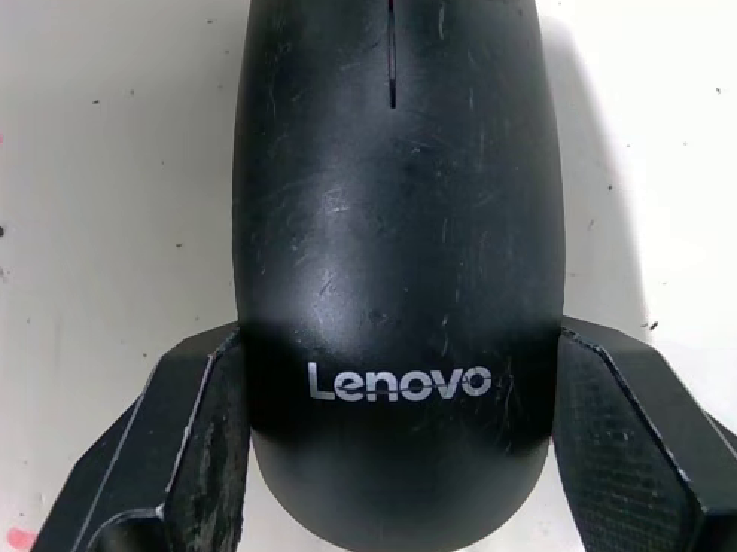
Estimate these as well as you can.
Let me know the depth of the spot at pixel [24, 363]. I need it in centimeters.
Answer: 12.8 cm
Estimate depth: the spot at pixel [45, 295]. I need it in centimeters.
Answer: 13.0 cm
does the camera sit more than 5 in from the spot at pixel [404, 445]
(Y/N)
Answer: N
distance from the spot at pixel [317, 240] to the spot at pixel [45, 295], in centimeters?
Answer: 8.1 cm
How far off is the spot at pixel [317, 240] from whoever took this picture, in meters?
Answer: 0.085 m
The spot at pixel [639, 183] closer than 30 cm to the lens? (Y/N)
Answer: Y
